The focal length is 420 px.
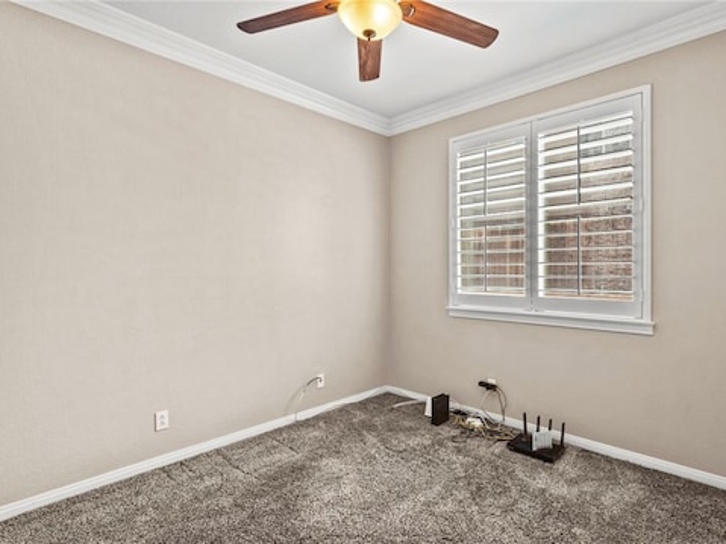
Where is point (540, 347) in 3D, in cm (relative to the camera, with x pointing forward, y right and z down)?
(284, 125, 53)

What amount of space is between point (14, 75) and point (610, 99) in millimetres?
3200

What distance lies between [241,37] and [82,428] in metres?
2.35

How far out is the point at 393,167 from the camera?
12.9 feet

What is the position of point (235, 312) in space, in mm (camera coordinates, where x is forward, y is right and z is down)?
(2914, -851, 278)

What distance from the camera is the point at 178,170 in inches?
104

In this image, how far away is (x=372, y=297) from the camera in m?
3.83

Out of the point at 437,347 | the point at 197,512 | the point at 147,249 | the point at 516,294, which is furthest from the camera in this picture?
the point at 437,347

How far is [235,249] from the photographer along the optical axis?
291 centimetres

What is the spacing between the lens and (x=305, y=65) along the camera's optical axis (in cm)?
287

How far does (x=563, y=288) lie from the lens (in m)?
2.71

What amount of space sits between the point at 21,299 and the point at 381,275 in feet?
8.26

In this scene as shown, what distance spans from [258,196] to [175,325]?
1021 mm

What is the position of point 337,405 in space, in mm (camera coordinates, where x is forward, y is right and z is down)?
(3518, -204, 1113)

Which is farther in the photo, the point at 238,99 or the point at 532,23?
the point at 238,99

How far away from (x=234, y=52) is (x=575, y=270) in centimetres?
260

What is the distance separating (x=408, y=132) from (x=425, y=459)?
2.70 m

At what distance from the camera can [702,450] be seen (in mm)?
2137

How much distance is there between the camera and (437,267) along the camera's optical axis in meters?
3.54

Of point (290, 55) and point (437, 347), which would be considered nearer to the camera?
point (290, 55)

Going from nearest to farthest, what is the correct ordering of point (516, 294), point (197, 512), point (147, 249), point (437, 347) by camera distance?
point (197, 512) < point (147, 249) < point (516, 294) < point (437, 347)

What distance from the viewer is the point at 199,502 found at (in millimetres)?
2194

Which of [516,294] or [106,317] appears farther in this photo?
[516,294]
